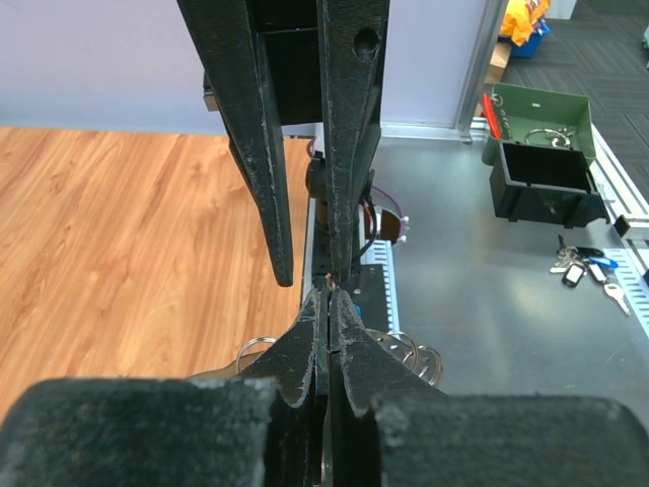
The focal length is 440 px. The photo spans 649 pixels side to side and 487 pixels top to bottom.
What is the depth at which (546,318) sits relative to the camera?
0.590 metres

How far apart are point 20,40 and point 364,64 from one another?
0.923 metres

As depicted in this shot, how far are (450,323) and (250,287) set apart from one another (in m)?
0.277

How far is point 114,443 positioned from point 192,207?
72.1 cm

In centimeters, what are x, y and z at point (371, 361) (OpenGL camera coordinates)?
(1.0, -2.4, -8.9)

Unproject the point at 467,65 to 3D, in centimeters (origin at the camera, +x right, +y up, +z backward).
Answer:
(26.5, 32.8, -80.3)

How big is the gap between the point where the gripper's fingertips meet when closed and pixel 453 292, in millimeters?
502

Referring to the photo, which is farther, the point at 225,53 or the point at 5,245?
the point at 5,245

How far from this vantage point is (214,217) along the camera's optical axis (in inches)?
27.82

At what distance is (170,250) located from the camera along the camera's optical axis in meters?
0.657

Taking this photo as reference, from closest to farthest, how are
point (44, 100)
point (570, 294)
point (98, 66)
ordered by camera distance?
1. point (570, 294)
2. point (98, 66)
3. point (44, 100)

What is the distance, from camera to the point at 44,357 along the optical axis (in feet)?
1.752

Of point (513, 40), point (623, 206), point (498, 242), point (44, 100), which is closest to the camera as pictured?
point (498, 242)

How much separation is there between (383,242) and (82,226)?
46.7 cm

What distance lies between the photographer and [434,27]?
2.484ft

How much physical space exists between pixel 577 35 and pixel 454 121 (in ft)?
10.642

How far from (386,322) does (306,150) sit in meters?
0.395

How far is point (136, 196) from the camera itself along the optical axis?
733mm

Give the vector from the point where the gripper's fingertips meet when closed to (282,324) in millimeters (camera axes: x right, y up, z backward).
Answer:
(-56, -87, -427)

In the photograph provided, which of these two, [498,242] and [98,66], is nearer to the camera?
[498,242]

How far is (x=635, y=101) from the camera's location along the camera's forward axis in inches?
104.36

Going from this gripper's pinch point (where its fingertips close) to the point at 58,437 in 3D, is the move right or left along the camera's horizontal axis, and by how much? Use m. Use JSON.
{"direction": "left", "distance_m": 0.021}

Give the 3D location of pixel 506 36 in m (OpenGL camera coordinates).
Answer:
(1.176, 1.339, -2.800)

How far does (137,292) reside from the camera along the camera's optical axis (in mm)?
603

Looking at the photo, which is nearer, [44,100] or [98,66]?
[98,66]

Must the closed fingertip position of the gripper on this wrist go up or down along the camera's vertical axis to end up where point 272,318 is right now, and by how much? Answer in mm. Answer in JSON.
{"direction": "down", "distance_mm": 80}

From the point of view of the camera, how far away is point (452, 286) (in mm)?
622
